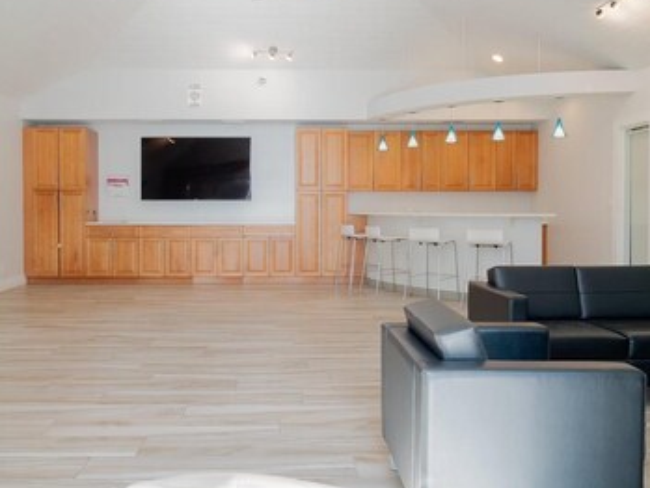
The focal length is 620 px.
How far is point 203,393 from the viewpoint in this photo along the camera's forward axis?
4001 mm

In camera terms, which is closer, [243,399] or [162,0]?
[243,399]

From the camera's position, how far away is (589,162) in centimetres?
832

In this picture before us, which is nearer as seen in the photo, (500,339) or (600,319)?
(500,339)

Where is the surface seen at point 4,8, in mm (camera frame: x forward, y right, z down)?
(6114, -3292, -2420)

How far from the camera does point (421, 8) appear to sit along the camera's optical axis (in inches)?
313

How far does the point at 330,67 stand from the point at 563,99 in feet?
11.2

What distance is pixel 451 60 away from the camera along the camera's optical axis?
925cm

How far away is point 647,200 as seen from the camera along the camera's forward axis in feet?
23.9

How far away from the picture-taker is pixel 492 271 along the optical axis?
4526 mm

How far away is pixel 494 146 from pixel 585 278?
19.3 feet

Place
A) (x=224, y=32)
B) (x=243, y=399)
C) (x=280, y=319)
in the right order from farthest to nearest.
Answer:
1. (x=224, y=32)
2. (x=280, y=319)
3. (x=243, y=399)

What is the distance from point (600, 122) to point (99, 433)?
7.14 m

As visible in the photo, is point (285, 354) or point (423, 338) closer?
point (423, 338)

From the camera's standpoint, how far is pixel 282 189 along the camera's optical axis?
33.8 ft

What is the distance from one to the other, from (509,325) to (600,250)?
5.57 m

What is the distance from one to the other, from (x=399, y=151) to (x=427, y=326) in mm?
7946

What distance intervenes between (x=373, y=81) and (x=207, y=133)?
2.81 metres

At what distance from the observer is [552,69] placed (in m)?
8.67

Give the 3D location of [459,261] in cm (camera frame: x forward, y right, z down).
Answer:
(818, 174, 22)

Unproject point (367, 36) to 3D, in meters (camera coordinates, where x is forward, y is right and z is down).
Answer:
(8.54, 0.59, -2.89)

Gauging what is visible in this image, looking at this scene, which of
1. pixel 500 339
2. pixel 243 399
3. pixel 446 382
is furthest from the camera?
pixel 243 399

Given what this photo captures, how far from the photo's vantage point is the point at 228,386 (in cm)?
418
